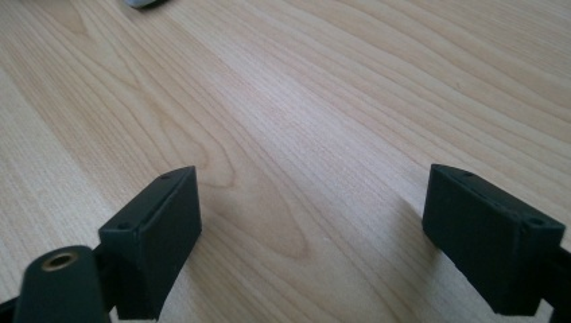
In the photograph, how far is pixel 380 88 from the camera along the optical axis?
13.3 cm

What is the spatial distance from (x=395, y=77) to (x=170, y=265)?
0.121 m

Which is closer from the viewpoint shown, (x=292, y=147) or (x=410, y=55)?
(x=292, y=147)

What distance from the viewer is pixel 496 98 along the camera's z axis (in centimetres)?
13.0

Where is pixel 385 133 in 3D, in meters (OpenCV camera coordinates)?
(0.042, -0.012, 0.121)

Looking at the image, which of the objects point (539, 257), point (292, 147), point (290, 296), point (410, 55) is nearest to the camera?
point (539, 257)

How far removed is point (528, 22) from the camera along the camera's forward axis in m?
0.154

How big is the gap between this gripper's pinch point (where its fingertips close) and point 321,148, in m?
0.016

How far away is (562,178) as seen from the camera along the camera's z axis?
0.368ft

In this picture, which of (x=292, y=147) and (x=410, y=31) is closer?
(x=292, y=147)

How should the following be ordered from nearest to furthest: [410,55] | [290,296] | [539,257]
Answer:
[539,257] < [290,296] < [410,55]

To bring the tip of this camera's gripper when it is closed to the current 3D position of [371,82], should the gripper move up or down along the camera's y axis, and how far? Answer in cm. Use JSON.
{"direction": "up", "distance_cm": 4.5}

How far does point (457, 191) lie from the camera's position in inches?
2.98

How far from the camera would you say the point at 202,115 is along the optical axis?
4.95 inches

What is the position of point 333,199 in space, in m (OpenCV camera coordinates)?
(0.018, 0.014, 0.108)

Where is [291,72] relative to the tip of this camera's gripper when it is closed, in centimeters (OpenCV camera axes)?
(-0.6, -5.1, 2.4)

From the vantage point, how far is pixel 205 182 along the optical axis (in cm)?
11.1

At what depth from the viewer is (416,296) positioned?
9.3 centimetres

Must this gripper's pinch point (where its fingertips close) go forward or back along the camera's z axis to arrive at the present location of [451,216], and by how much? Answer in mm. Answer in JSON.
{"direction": "back", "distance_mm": 34}

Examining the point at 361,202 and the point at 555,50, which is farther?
the point at 555,50

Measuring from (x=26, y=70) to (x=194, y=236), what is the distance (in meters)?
0.123

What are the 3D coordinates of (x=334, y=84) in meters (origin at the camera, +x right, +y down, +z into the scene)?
(0.023, -0.036, 0.134)

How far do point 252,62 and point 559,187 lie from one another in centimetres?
13.6

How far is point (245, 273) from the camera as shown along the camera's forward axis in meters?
0.096

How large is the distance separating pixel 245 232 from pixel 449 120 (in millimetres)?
97

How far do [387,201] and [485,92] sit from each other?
7.5 cm

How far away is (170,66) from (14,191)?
0.080 meters
